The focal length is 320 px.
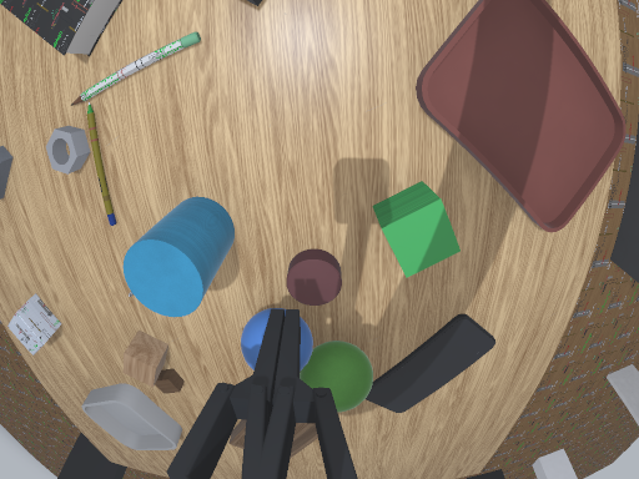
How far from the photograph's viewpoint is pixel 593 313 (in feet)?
3.72

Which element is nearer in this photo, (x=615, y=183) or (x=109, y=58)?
(x=109, y=58)

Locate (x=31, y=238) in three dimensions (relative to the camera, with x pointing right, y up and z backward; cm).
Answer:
(-34.6, 0.1, -27.5)

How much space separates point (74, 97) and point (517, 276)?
18.28 inches

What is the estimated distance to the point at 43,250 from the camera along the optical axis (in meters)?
0.28

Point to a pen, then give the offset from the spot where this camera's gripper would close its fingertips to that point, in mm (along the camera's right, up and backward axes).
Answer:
(100, 166), offset (-177, 112, -58)

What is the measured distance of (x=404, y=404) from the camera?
0.36m

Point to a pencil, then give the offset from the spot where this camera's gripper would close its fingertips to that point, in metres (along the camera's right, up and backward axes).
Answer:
(139,65), offset (-0.122, 0.183, -0.020)

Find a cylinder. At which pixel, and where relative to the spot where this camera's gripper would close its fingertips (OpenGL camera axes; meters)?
(313, 277), offset (0.014, 0.015, -0.084)

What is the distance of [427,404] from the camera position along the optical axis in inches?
14.67

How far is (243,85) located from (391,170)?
131 millimetres

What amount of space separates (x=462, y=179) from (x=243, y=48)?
0.659 ft

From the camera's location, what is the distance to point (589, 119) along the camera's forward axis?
20.8 cm

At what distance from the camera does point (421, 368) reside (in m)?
0.33

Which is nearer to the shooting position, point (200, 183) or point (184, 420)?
point (200, 183)

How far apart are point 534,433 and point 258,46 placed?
2.61 m

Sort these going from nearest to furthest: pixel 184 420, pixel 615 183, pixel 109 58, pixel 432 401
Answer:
pixel 109 58, pixel 432 401, pixel 184 420, pixel 615 183

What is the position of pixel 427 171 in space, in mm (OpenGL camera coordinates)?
(86, 54, -242)

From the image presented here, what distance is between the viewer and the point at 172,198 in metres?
0.26

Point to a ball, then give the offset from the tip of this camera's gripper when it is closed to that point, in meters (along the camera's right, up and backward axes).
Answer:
(340, 373), offset (0.037, -0.070, -0.084)

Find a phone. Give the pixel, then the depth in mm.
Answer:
(432,364), 325 mm

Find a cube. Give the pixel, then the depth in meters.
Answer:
[417,228], 0.214 meters

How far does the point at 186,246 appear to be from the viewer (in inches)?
7.41
